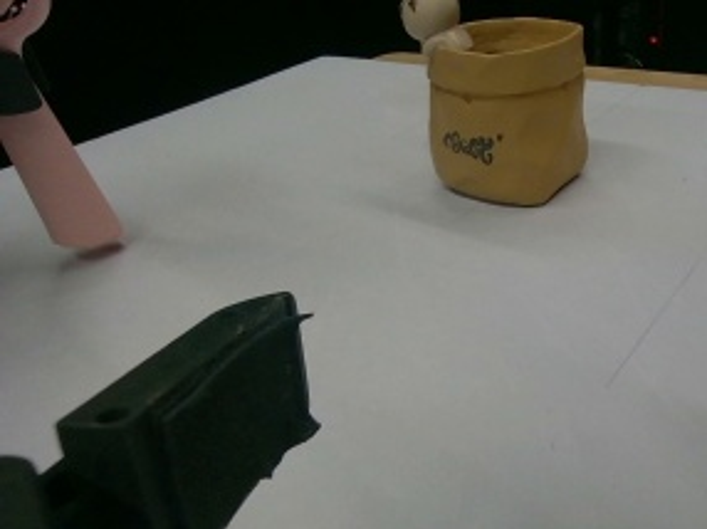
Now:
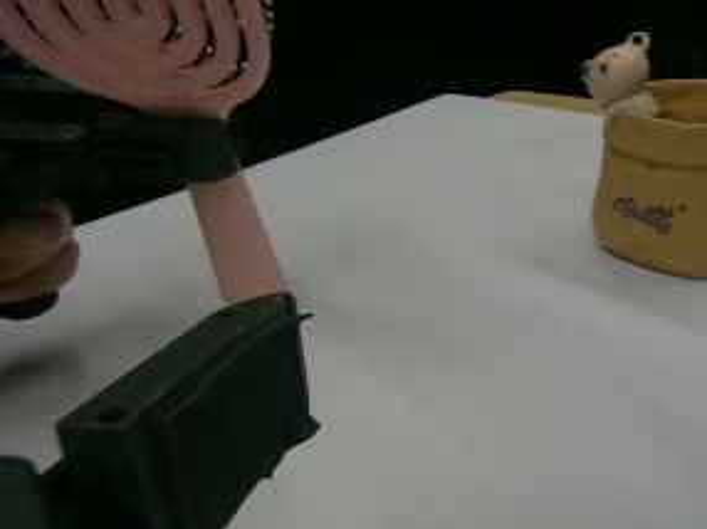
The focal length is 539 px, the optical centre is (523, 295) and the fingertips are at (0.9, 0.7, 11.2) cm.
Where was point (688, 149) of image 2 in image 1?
[494, 78]
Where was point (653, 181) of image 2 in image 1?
[471, 113]
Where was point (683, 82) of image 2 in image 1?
[505, 22]
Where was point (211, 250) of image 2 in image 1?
[30, 190]
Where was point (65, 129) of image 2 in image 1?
out of view
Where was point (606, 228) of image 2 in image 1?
[442, 165]
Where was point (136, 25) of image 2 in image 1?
out of view
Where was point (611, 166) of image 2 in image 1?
[436, 104]
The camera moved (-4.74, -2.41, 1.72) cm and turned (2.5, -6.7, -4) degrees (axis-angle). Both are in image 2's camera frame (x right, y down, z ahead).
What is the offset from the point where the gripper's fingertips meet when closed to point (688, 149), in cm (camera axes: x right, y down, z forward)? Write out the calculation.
In image 1: (494, 78)
Lens distortion: small
Without the rotation = (494, 78) rotated by (-2.5, 6.7, 4) degrees = (571, 105)
Parallax in x = 571 - 688 = -117 px
Pixels from centre = 571 - 523 = 48 px
Depth = (focal length * move right - pixels from centre * move ahead) / parallax = (539 * (-4.74) - 48 * 1.72) / (-117) = (-2554.86 - 82.56) / (-117) = -2637.42 / (-117) = 22.5 cm
Right of the camera = (x - centre x) * depth / focal length = (688 - 523) * 22.5 / 539 = 6.9 cm
Down from the camera = (y - centre y) * depth / focal length = (149 - 295) * 22.5 / 539 = -6.1 cm
Offset = (right, down, depth) - fingertips = (6.9, -6.1, 22.5) - (0.9, 0.7, 11.2) = (6.0, -6.8, 11.3) cm
Is that point where the fingertips would close? no
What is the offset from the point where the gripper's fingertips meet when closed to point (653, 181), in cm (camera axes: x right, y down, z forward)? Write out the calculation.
In image 1: (471, 113)
Lens distortion: small
Without the rotation = (471, 113) rotated by (-2.5, 6.7, 4) degrees = (546, 138)
Parallax in x = 546 - 653 = -107 px
Pixels from centre = 546 - 523 = 23 px
Depth = (focal length * move right - pixels from centre * move ahead) / parallax = (539 * (-4.74) - 23 * 1.72) / (-107) = (-2554.86 - 39.56) / (-107) = -2594.42 / (-107) = 24.2 cm
Right of the camera = (x - centre x) * depth / focal length = (653 - 523) * 24.2 / 539 = 5.8 cm
Down from the camera = (y - centre y) * depth / focal length = (181 - 295) * 24.2 / 539 = -5.1 cm
Offset = (right, down, depth) - fingertips = (5.8, -5.1, 24.2) - (0.9, 0.7, 11.2) = (4.9, -5.8, 13.0) cm
Is that point where the fingertips would close? no
